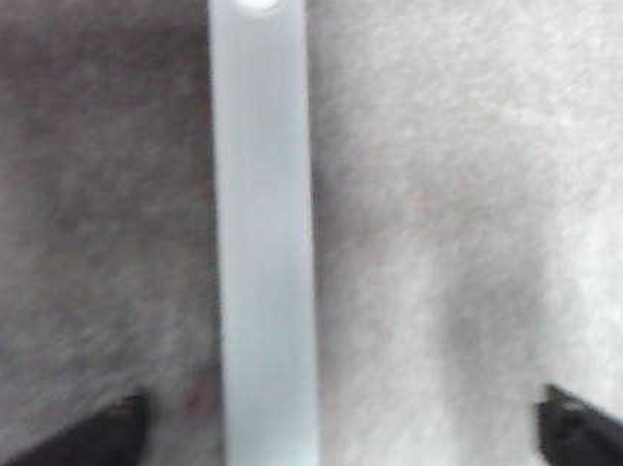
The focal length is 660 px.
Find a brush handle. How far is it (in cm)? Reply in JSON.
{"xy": [264, 260], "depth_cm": 13.6}
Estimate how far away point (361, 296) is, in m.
0.152
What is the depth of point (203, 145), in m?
0.143
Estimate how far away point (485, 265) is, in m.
0.163
